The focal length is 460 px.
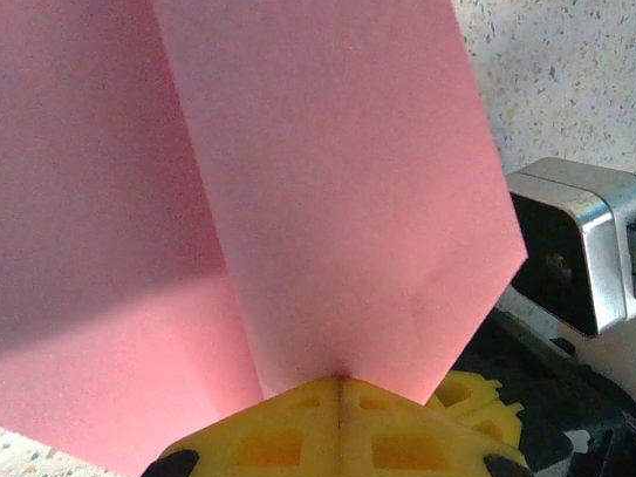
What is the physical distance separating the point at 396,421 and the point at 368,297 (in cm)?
2.4

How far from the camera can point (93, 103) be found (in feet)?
0.313

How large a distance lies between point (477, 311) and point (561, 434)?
0.144 feet

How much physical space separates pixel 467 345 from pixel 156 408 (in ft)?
0.397

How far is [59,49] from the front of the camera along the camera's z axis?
9.1 centimetres

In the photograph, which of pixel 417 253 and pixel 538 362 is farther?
pixel 538 362

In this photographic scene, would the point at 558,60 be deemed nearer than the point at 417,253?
No

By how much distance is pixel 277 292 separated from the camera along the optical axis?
0.082m

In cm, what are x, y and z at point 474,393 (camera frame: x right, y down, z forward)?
(4.8, 4.8, 13.8)

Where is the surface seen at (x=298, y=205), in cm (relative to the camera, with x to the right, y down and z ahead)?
(-0.3, -0.6, 7.8)

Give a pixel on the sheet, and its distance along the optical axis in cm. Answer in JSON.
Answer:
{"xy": [308, 192], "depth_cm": 7.8}

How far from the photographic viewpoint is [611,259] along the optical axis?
0.111 metres

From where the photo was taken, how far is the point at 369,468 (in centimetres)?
6.1

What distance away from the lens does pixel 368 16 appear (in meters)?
0.076

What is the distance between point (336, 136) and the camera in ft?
0.254

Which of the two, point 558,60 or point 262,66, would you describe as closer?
point 262,66

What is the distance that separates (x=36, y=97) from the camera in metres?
0.091
